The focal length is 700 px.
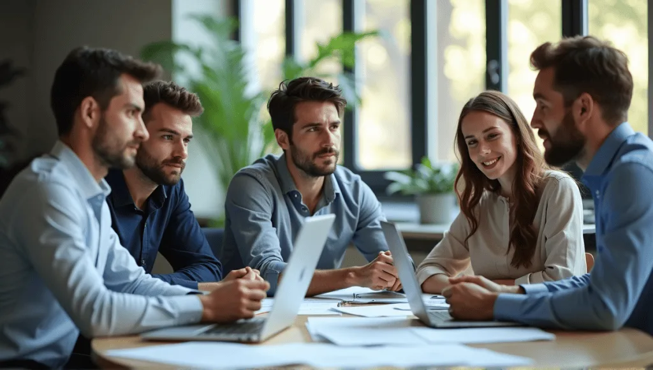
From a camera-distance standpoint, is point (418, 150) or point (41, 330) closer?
point (41, 330)

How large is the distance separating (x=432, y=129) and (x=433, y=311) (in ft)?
9.37

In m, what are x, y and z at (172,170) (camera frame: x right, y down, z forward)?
(-0.52, -0.05, 2.39)

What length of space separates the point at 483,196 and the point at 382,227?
0.79 m

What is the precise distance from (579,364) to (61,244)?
1028mm

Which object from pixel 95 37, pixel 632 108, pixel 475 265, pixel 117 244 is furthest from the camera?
pixel 95 37

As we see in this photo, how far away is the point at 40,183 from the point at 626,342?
1.25 metres

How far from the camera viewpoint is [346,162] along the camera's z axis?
485 cm

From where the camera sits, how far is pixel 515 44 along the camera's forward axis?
409 cm

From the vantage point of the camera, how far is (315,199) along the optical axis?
277cm

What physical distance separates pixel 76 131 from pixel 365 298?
3.08ft

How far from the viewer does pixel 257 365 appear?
1.23 meters

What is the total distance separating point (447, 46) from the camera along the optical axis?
4.42 meters

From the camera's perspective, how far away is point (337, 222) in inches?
109

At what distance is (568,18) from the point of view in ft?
12.3

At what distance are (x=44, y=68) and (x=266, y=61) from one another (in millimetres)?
2134

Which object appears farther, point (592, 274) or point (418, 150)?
point (418, 150)

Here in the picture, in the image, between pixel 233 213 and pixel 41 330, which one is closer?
pixel 41 330

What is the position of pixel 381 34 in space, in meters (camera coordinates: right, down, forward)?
(0.34, -0.92, 4.30)

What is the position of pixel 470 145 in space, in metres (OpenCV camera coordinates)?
(0.48, -0.13, 2.35)

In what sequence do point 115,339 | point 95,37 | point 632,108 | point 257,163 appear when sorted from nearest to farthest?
point 115,339 → point 257,163 → point 632,108 → point 95,37

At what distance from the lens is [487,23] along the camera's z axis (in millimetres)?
4109

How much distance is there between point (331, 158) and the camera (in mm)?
2705
